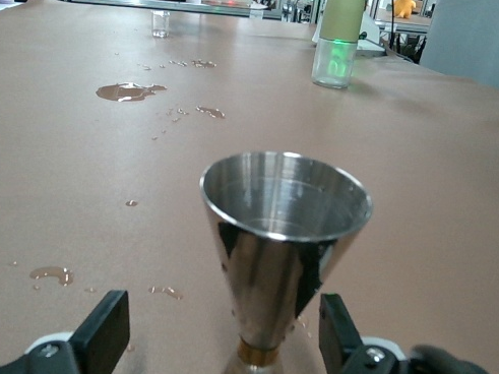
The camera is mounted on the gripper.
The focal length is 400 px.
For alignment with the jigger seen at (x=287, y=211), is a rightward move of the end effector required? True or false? True
